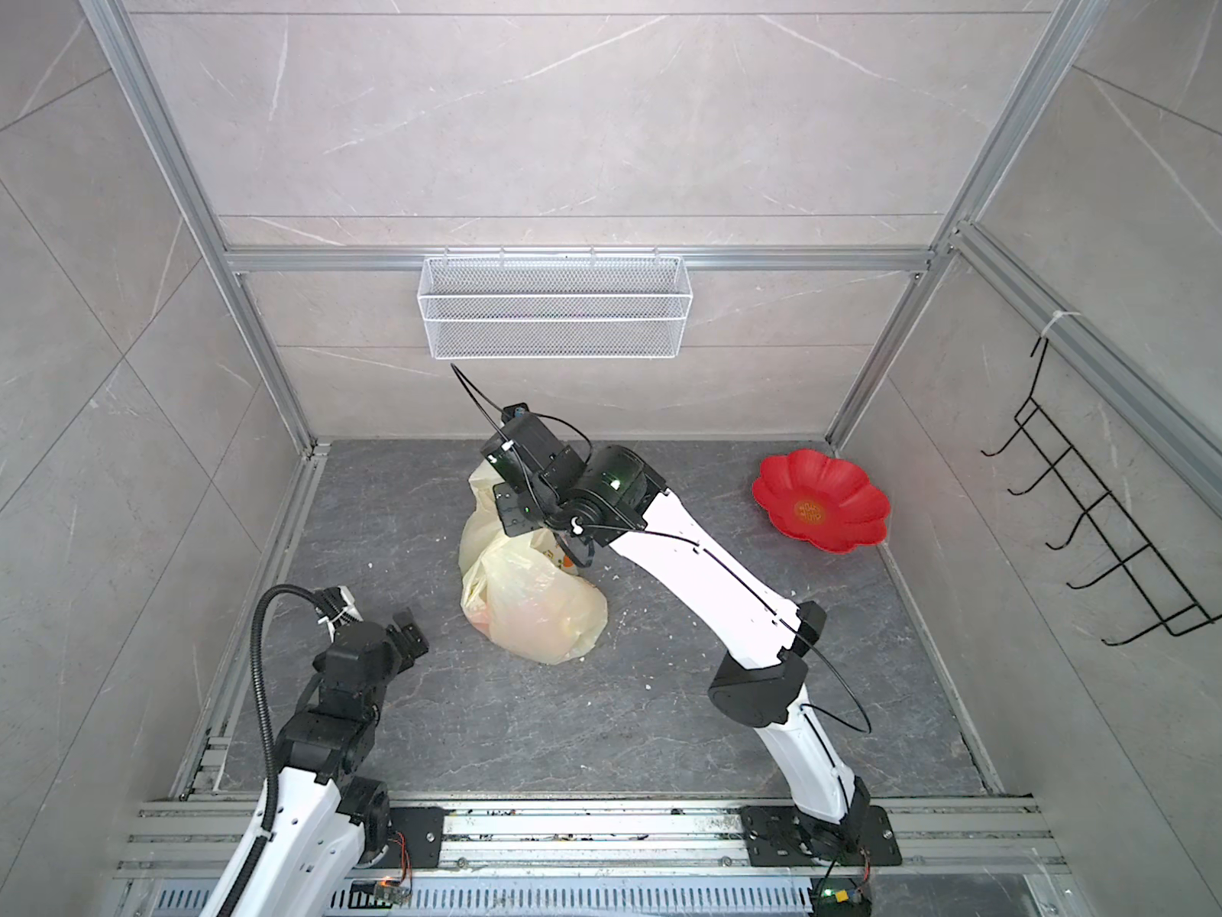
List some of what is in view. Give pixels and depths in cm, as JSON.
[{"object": "red flower-shaped plastic plate", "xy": [826, 502], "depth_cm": 112.3}, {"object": "white wire mesh basket", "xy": [640, 313], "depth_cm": 89.8}, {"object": "aluminium rail frame front", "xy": [974, 857], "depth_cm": 74.3}, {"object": "black wire hook rack", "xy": [1136, 570], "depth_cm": 65.2}]
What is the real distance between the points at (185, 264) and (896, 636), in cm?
130.5
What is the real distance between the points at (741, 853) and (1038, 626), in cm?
51.1
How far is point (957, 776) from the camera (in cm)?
80.6
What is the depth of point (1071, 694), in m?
0.727
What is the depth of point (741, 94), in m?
0.762
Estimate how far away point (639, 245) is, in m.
0.928
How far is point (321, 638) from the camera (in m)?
0.942
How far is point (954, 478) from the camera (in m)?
0.939
